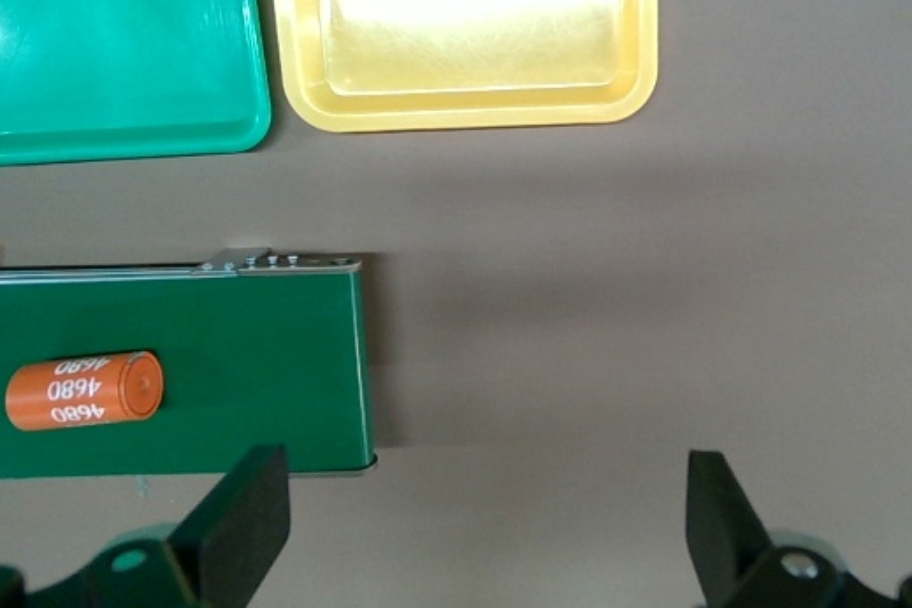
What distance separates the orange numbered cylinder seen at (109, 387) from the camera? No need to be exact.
18 in
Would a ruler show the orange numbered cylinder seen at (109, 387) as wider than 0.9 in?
yes
